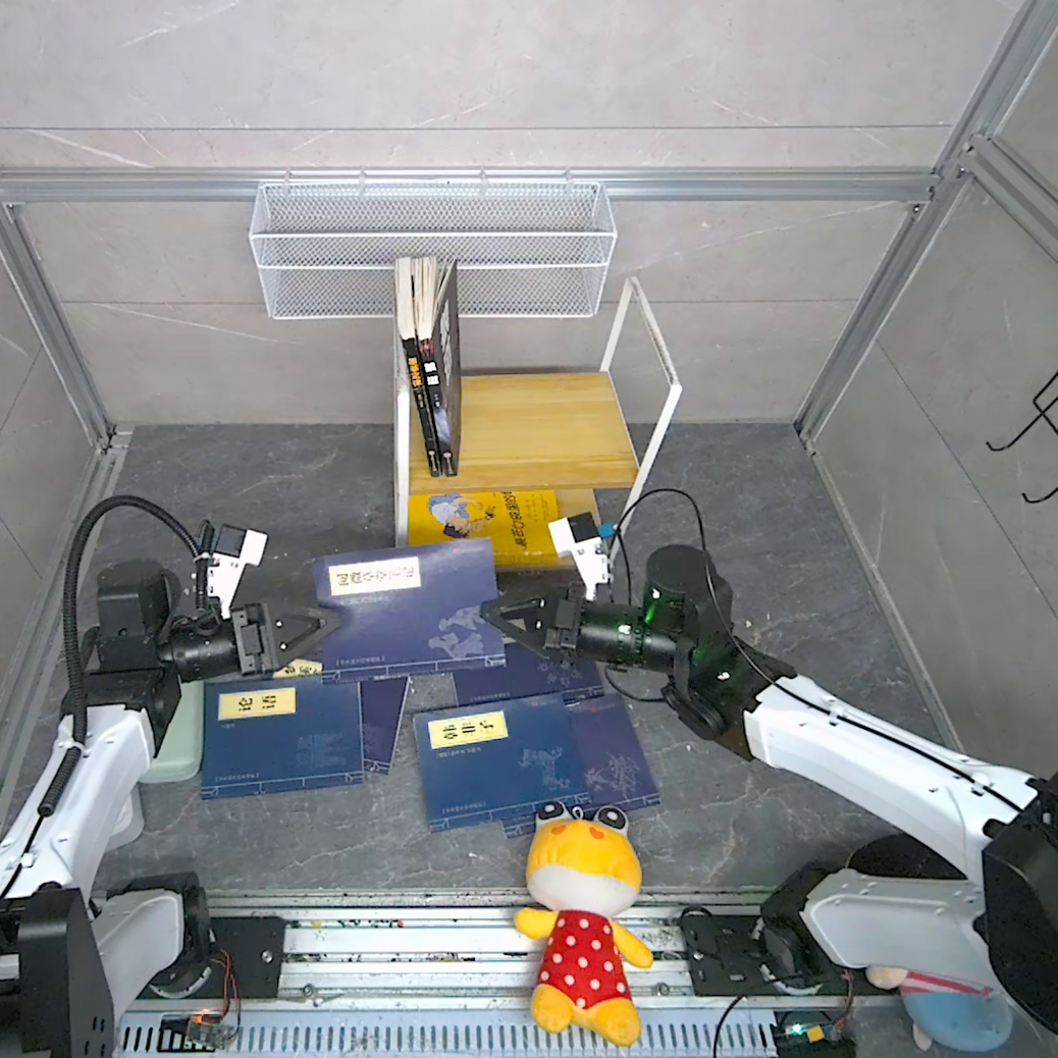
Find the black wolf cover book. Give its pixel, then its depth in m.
(452, 426), 0.834 m
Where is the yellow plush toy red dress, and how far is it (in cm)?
(584, 864), 73.0 cm
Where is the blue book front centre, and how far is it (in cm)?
(490, 771), 86.6 cm
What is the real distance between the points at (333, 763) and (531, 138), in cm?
78.7
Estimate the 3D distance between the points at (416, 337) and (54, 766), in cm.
47.9
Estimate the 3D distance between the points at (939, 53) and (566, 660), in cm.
80.9
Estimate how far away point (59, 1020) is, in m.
0.398
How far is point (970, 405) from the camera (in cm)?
93.7
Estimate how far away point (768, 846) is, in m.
0.823
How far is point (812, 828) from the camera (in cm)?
83.8
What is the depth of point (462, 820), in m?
0.826
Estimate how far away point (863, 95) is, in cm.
88.6
